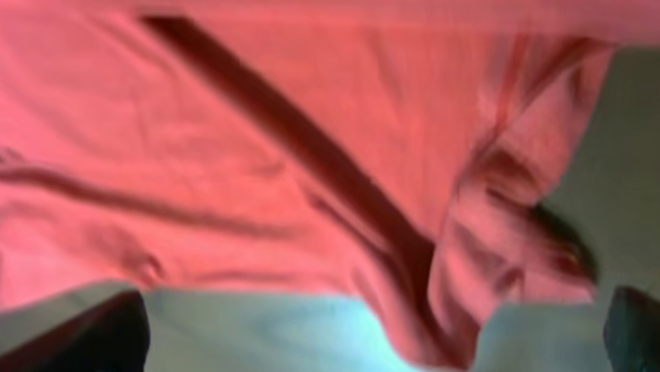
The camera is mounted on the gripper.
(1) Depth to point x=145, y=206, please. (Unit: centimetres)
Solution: 36.3 centimetres
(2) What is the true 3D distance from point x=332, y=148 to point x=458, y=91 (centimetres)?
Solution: 8.5 centimetres
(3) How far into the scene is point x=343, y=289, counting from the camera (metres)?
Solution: 0.335 metres
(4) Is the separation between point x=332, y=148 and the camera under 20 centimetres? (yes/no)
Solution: no
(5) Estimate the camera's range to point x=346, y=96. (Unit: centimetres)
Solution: 27.6 centimetres
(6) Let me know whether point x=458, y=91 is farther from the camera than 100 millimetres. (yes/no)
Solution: yes
